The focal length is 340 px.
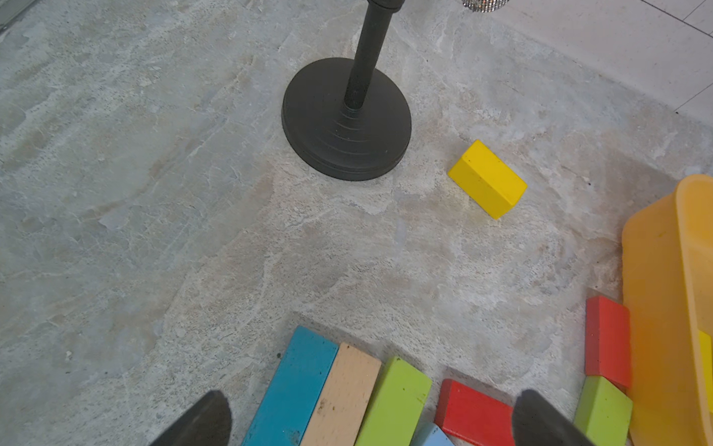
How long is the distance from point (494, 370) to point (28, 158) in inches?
13.29

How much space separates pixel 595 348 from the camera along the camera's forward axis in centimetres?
25.3

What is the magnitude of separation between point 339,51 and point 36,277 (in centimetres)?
26.9

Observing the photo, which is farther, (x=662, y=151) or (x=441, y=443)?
(x=662, y=151)

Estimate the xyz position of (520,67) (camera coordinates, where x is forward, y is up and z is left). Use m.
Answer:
(0.363, 0.162, -0.184)

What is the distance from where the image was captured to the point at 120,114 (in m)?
0.250

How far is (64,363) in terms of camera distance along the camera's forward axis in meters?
0.195

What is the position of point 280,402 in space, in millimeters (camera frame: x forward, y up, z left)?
(197, -93, 42)

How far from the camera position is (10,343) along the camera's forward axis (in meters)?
0.193

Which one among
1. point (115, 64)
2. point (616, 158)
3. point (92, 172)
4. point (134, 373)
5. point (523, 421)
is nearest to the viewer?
point (523, 421)

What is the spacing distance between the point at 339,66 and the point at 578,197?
25.2 centimetres

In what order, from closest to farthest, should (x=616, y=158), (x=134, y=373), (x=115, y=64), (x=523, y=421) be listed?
(x=523, y=421) → (x=134, y=373) → (x=115, y=64) → (x=616, y=158)

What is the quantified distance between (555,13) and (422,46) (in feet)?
0.588

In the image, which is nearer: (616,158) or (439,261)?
(439,261)

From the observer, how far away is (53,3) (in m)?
0.270

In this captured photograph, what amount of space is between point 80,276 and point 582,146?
433mm

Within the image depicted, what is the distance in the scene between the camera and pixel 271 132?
270 mm

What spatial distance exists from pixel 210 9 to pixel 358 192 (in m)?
0.204

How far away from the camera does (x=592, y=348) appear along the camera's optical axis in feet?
0.838

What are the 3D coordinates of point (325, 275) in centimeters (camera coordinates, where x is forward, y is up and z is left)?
(24.0, -3.4, 2.1)

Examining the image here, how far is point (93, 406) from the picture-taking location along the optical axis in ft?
0.627

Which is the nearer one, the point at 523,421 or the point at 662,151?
the point at 523,421

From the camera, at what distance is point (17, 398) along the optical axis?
187 millimetres
